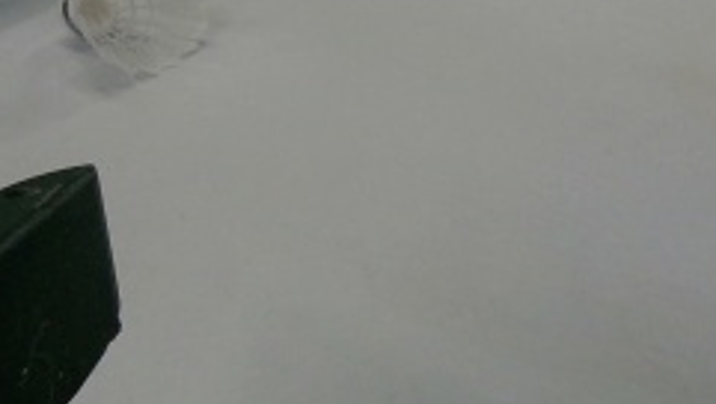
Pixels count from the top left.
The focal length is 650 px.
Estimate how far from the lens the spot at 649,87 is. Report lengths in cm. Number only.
24.8
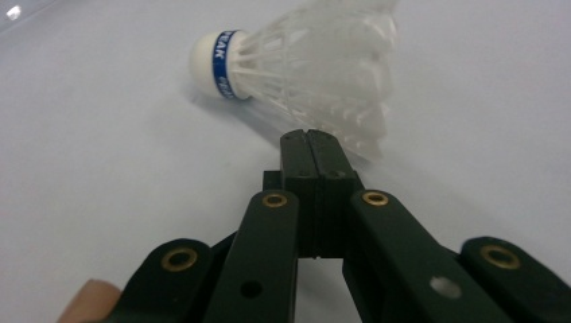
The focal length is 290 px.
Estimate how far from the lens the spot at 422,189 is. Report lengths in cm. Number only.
15.8
